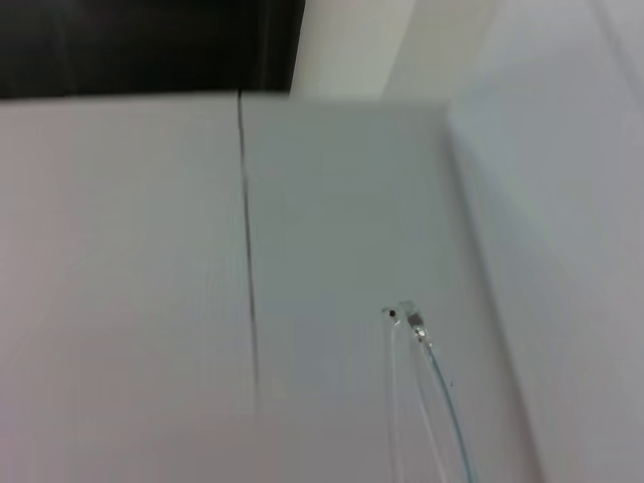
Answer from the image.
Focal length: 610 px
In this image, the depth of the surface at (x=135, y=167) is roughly 37.1 in.
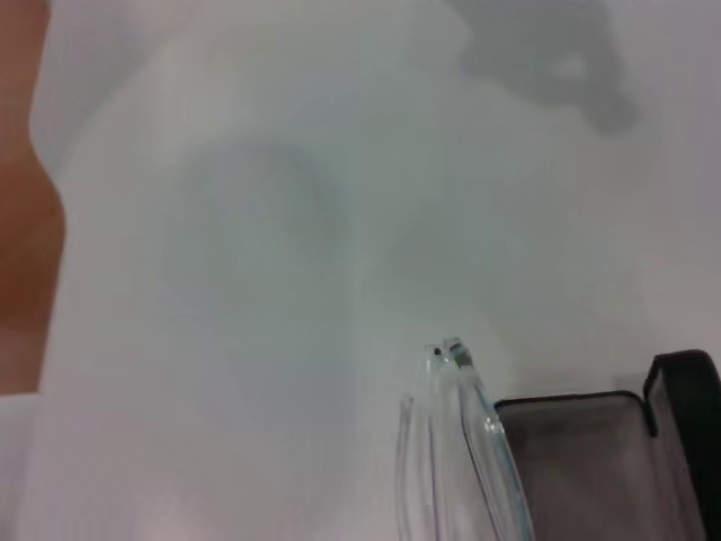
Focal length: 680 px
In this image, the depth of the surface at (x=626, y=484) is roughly 10.5 in.
